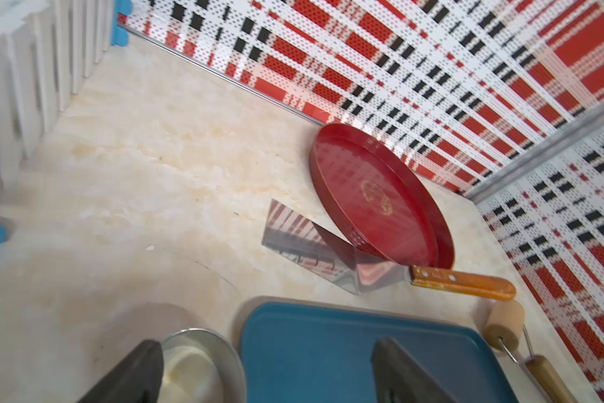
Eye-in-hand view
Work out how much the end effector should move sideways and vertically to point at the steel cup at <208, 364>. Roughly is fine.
Needs 42 millimetres to the left and 104 millimetres down to point at the steel cup at <208, 364>.
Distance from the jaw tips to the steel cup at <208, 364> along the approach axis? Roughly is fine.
66 millimetres from the fingertips.
